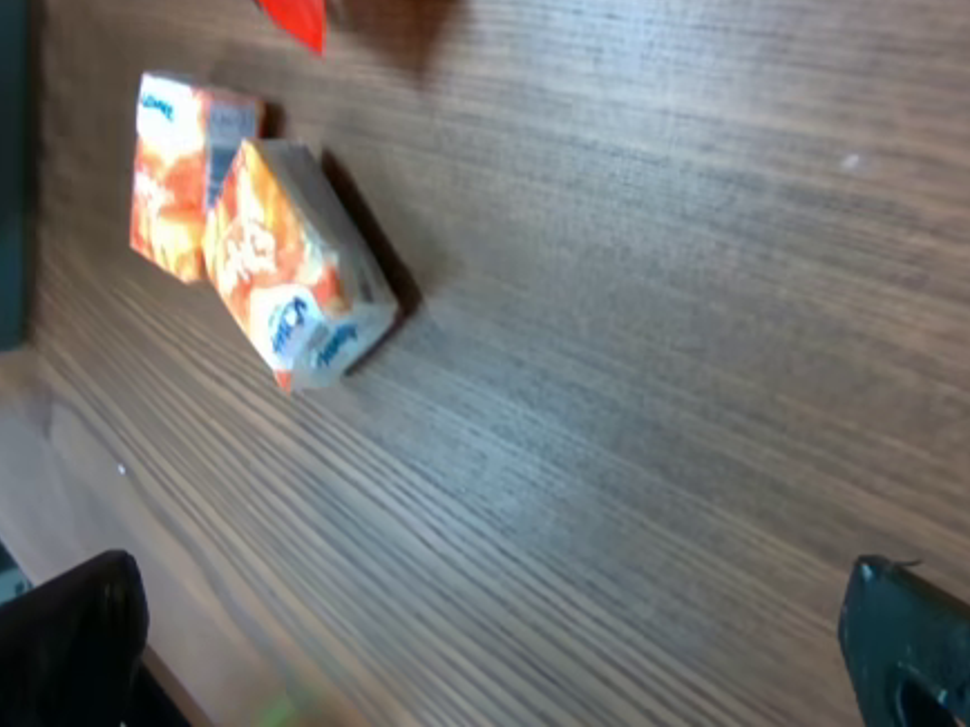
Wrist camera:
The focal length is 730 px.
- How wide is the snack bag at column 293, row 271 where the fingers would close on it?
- I'd put it at 2.0in.
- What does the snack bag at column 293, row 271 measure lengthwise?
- I'd say 3.0in.
